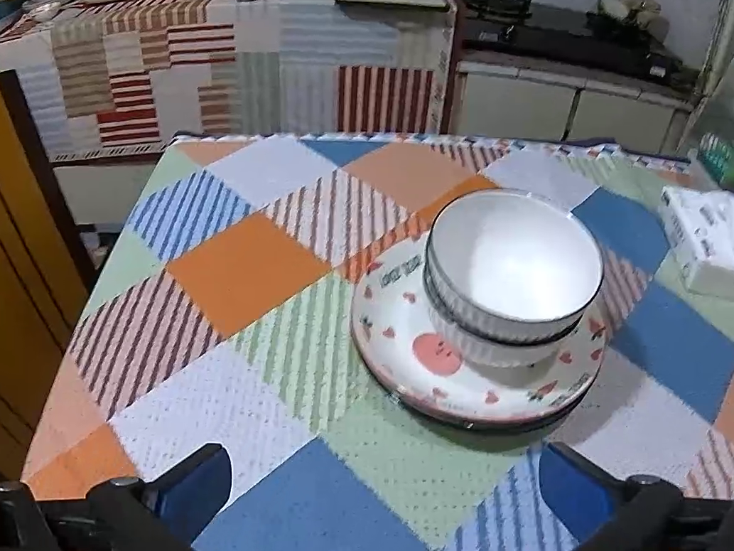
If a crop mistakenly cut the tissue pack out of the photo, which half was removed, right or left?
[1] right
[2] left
1
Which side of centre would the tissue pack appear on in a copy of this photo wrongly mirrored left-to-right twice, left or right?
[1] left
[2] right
2
